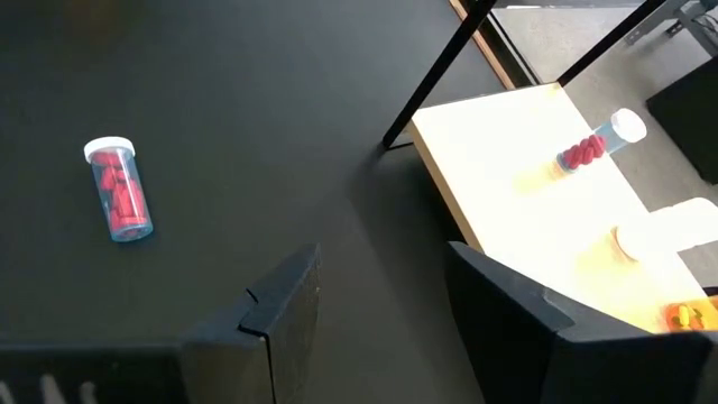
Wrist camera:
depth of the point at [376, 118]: 33.3 cm.
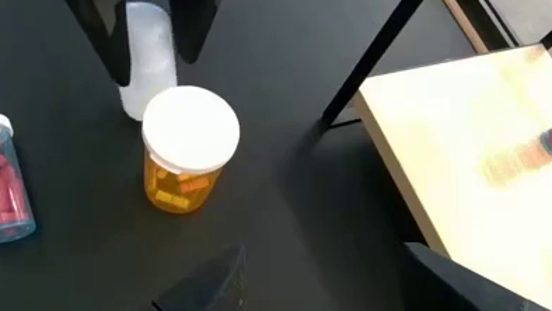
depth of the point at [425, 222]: 26.3 cm.
